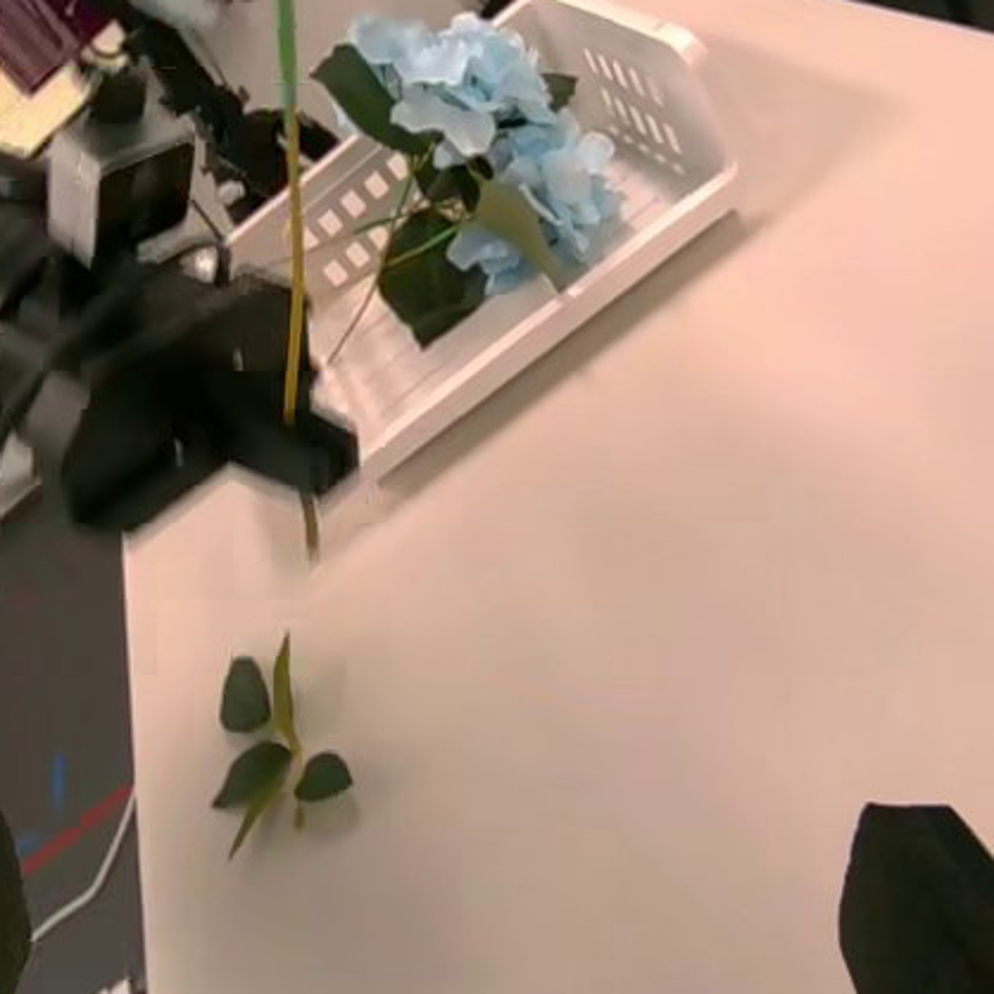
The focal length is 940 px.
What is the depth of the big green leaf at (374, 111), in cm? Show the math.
Real size ≈ 7.9 cm
Endpoints: (330, 56), (409, 154)
Size in the image = √((409 - 330)² + (154 - 56)²) = 126 px
Depth = focal length × real size / size in the image = 940 × 7.9 / 126 = 58.9 cm
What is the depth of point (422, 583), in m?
0.568
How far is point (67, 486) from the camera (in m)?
0.296
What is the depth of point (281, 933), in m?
0.468
